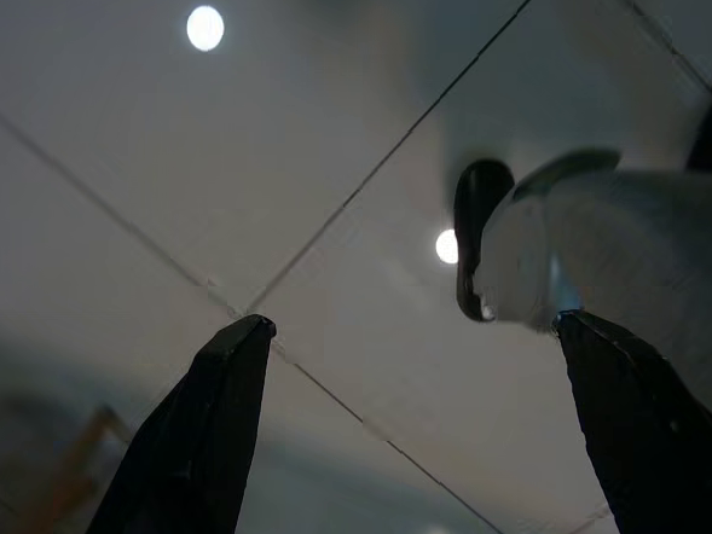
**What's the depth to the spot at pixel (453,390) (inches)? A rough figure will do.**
About 27 inches

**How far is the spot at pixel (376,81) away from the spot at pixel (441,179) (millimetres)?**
About 138 millimetres

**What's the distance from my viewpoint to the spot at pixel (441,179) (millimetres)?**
About 592 millimetres

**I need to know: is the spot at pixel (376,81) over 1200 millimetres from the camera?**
No

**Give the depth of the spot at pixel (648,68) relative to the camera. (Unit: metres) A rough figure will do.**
About 0.53 metres

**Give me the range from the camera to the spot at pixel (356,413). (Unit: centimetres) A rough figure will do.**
About 71 centimetres

